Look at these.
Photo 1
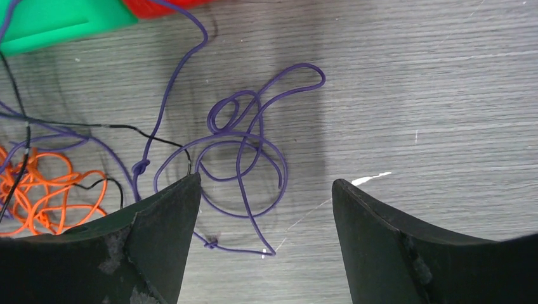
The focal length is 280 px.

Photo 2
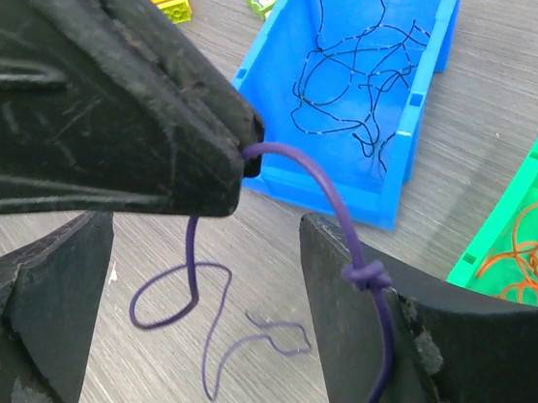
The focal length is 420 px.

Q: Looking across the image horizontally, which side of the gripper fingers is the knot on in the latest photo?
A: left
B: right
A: B
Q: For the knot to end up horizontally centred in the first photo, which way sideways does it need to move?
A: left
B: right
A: B
